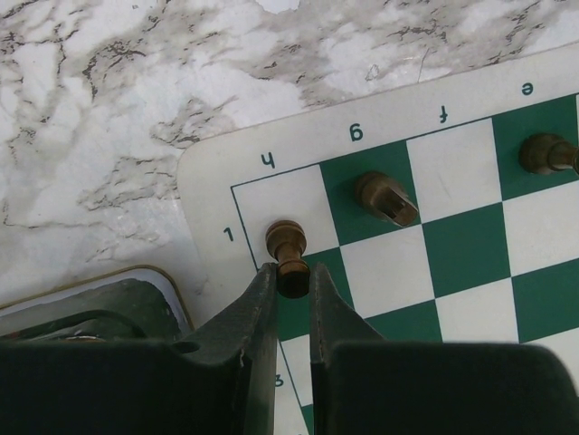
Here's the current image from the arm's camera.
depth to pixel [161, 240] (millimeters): 170
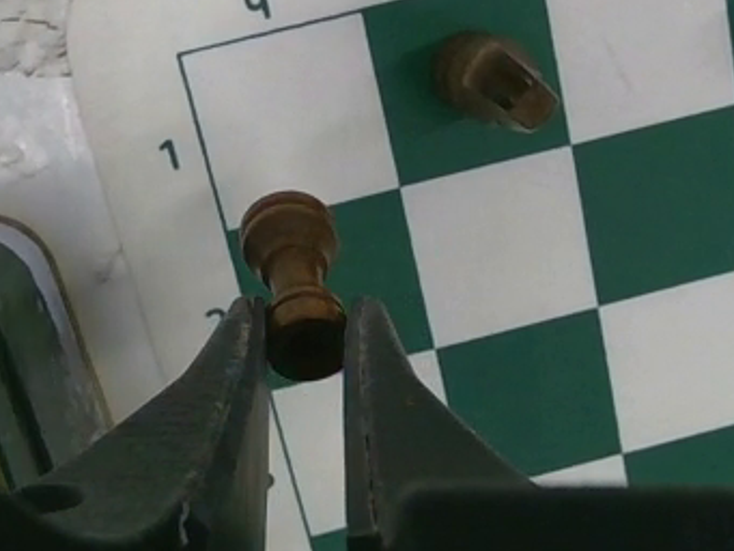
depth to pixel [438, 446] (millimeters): 89
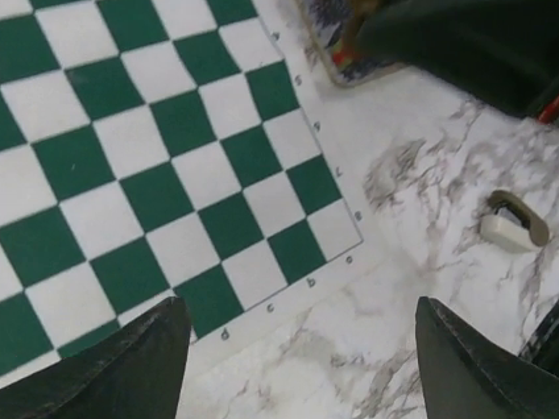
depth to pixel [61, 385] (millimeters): 90
